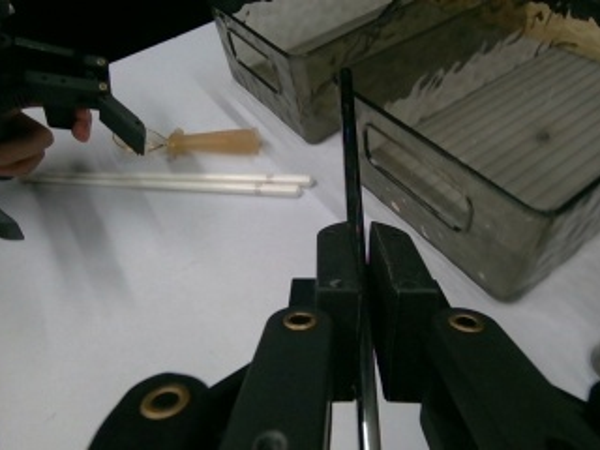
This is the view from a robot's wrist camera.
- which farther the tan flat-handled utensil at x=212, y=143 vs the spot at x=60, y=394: tan flat-handled utensil at x=212, y=143
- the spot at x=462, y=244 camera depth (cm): 22
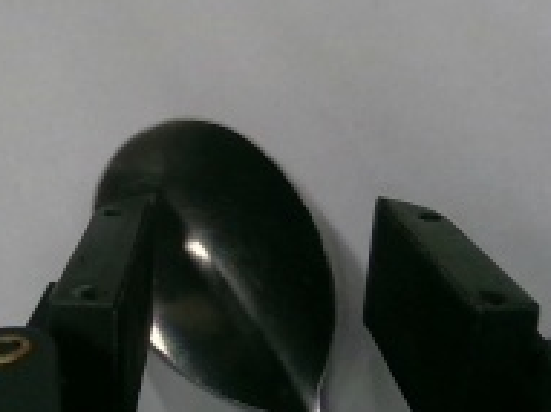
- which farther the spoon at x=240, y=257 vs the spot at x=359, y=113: spot at x=359, y=113
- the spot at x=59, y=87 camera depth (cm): 12
